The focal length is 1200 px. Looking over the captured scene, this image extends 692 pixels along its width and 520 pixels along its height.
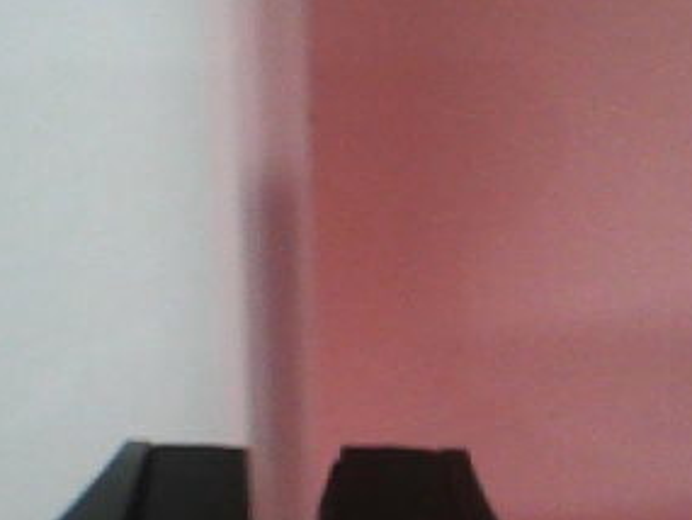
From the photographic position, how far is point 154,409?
0.19 meters

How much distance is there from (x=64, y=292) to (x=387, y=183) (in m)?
0.05

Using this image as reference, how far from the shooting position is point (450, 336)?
17.7 centimetres

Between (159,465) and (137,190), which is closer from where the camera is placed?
(159,465)

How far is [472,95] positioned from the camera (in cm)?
16.6

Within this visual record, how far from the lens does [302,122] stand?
0.571 ft

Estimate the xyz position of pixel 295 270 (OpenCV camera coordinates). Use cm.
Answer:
(-0.8, 0.2, 18.1)

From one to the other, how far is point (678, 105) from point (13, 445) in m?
0.11

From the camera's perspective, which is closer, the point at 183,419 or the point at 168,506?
the point at 168,506

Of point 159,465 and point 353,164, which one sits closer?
point 159,465

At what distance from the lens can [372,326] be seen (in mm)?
176

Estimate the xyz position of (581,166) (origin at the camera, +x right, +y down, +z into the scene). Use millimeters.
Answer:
(33, -13, 171)

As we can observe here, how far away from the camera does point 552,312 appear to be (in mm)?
176

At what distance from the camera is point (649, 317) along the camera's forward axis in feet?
0.59

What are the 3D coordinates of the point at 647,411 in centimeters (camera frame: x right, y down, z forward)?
(4.5, 2.3, 18.4)

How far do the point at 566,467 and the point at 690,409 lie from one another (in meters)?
0.02

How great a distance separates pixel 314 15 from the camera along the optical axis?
167 mm

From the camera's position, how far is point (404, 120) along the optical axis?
0.547 feet

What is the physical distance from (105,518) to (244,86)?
93mm

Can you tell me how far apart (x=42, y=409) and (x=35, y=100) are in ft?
0.17

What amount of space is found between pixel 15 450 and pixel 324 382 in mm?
53
